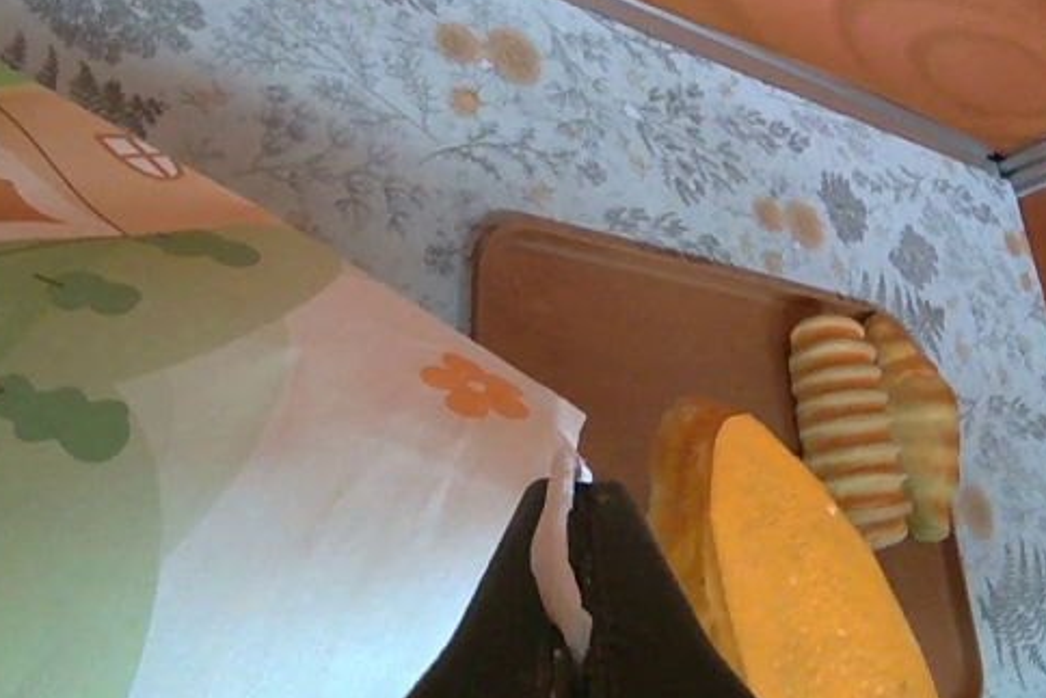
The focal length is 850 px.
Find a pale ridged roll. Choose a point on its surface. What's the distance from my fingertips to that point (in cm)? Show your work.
Where the fingertips would meet: at (573, 520), depth: about 9.6 cm
Pale ridged roll: at (843, 403), depth: about 52.1 cm
Forward = object depth - fingertip depth = 52.1 - 9.6 = 42.5 cm
Right of the fingertips: about 17.5 cm
Down from the fingertips: about 7.5 cm
Total distance = sqrt(forward^2 + right^2 + down^2) = sqrt(42.5^2 + 17.5^2 + 7.5^2) = 46.6 cm
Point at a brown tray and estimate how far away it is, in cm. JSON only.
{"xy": [627, 327], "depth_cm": 49.1}
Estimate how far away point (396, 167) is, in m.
0.445
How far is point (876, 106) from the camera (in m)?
0.770
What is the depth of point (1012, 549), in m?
0.637
